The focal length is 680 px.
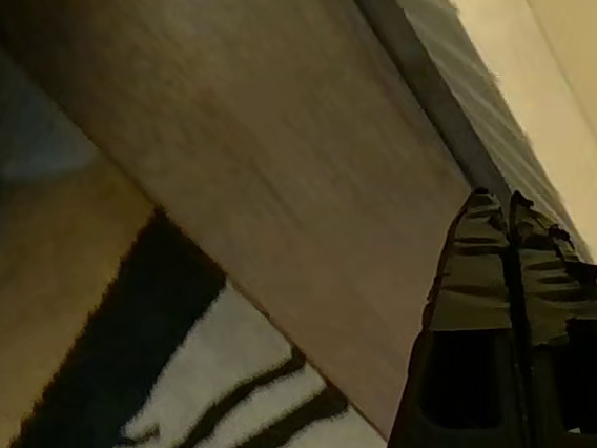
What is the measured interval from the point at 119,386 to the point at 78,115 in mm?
261

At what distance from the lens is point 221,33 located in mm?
572

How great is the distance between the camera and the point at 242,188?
2.041ft

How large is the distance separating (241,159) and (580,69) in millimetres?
366

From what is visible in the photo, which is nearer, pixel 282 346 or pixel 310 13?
pixel 310 13

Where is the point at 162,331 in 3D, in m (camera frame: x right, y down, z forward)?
(-0.124, 0.102, 0.669)

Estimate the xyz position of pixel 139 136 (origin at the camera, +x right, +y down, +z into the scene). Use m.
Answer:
(-0.128, -0.072, 0.602)

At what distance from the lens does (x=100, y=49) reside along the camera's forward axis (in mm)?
575

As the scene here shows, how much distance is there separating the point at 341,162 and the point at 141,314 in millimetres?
232

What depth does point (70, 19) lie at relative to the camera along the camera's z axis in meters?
0.566

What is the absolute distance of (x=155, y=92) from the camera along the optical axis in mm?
588

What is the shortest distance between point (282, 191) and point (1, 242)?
0.779 ft

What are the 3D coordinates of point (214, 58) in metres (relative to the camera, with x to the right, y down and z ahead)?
(-0.064, -0.134, 0.580)

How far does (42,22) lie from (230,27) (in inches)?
5.41

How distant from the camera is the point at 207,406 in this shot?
2.307ft

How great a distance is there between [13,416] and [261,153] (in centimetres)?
35.1

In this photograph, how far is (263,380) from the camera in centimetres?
69.6

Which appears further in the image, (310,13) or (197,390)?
(197,390)

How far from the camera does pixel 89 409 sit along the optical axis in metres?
0.697

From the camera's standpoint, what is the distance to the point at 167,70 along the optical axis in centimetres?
58.3
